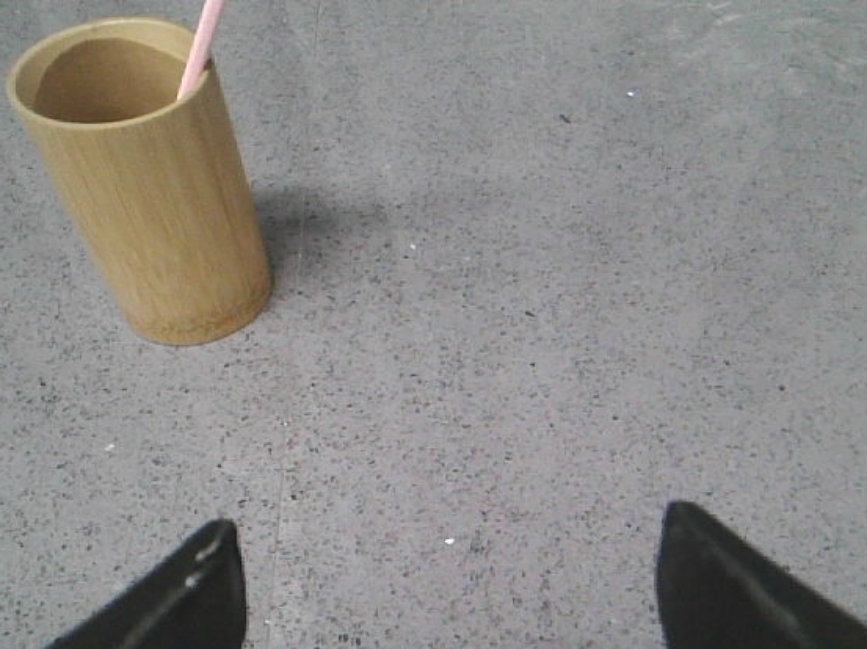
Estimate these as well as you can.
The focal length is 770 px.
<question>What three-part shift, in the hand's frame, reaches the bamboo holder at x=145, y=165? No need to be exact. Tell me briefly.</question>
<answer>121 mm to the left, 35 mm up and 209 mm forward, relative to the hand.</answer>
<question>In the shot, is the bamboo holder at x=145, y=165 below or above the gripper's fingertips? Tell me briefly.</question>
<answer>In the shot, the bamboo holder at x=145, y=165 is above the gripper's fingertips.</answer>
